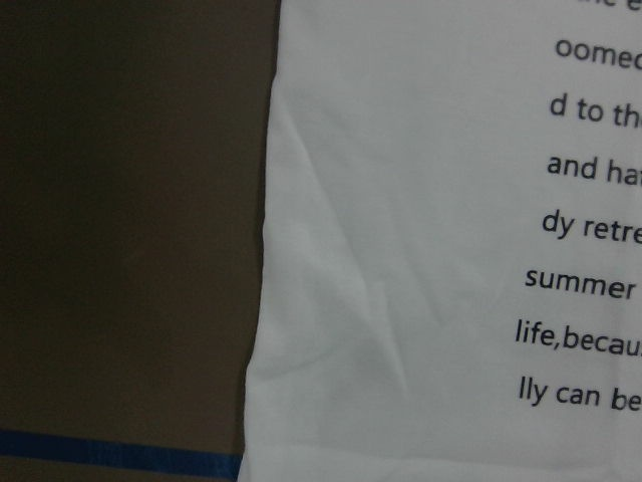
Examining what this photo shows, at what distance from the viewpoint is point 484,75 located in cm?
17.4

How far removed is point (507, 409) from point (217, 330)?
116 millimetres

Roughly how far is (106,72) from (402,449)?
0.177 meters

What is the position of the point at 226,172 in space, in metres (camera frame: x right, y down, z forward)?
(-0.035, -0.026, 0.171)

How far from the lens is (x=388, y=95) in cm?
17.0

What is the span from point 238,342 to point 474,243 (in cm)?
9.8

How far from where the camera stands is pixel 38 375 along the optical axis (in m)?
0.170

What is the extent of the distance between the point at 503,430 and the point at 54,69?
21.3 cm

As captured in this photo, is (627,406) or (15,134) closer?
(15,134)

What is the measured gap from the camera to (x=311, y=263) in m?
0.174

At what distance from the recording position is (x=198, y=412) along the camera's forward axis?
17.6 cm

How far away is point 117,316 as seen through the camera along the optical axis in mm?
171

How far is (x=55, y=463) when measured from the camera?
17.3 cm

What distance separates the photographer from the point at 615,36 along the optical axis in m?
0.179

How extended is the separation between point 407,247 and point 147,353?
0.344 feet

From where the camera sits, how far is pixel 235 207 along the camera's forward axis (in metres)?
0.172

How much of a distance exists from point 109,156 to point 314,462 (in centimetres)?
13.6

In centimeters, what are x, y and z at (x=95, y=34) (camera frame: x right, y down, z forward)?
(-7.9, -7.3, 16.3)

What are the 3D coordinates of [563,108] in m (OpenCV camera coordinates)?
(0.093, -0.052, 0.179)
